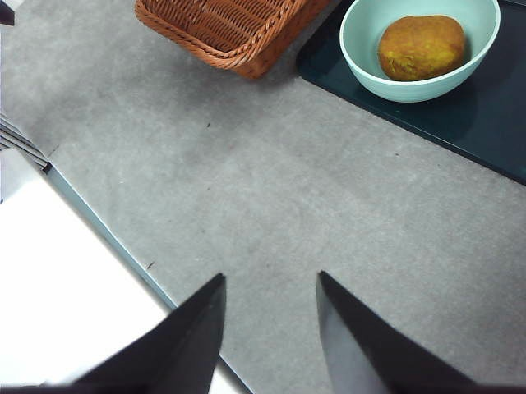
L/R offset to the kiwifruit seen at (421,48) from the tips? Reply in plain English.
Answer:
Probably 12 centimeters right.
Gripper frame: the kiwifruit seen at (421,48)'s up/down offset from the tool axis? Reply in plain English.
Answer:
Moving 7 centimeters up aligns it.
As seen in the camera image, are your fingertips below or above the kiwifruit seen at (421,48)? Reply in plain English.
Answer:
In the camera image, the fingertips are below the kiwifruit seen at (421,48).
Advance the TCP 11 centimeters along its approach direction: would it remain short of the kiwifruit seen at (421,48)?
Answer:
yes
